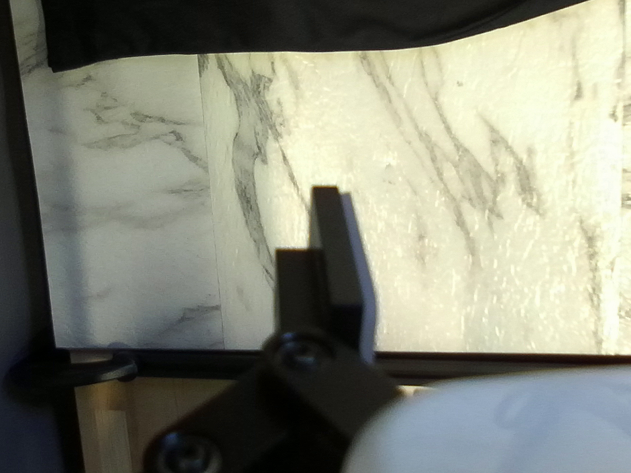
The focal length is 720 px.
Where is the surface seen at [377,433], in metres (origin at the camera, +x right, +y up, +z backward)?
(0.006, -0.020, -0.076)

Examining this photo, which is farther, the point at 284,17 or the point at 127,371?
the point at 127,371

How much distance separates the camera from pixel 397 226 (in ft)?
1.871

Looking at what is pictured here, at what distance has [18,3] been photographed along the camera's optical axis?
56.8 cm

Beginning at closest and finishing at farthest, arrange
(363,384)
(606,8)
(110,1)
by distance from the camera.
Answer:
(363,384) < (606,8) < (110,1)

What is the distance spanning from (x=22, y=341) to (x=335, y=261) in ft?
1.947

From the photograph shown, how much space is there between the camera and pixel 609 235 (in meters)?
0.550

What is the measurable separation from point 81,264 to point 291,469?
550 millimetres

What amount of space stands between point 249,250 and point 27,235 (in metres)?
0.202

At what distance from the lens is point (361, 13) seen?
0.534 metres

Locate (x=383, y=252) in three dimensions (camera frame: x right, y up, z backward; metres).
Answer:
(0.052, -0.013, -0.577)

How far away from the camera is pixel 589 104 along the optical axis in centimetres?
53.1

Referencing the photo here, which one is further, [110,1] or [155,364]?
[155,364]

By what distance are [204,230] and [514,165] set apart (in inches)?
9.68

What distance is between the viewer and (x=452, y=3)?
52.4 centimetres

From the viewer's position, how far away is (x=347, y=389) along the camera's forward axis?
0.318 ft

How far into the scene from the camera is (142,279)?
24.04 inches

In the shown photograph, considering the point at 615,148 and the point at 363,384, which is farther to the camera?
the point at 615,148

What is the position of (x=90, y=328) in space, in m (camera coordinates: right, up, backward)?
(-0.200, -0.082, -0.629)

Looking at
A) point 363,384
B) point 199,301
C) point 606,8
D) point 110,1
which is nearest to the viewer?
point 363,384

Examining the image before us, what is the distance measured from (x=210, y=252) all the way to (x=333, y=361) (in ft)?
1.650

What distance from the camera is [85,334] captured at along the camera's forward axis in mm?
631

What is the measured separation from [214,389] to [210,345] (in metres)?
0.039
